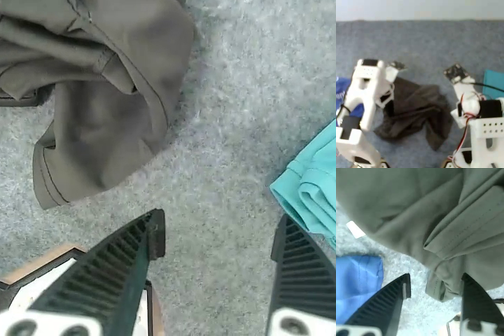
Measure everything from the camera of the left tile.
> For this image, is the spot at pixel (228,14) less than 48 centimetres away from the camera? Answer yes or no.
Yes.
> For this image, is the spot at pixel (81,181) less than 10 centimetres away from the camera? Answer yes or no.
No.
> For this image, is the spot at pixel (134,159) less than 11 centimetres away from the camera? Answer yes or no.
No.
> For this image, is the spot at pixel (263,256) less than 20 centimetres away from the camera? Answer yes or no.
No.
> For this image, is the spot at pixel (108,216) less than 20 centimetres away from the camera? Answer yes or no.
No.
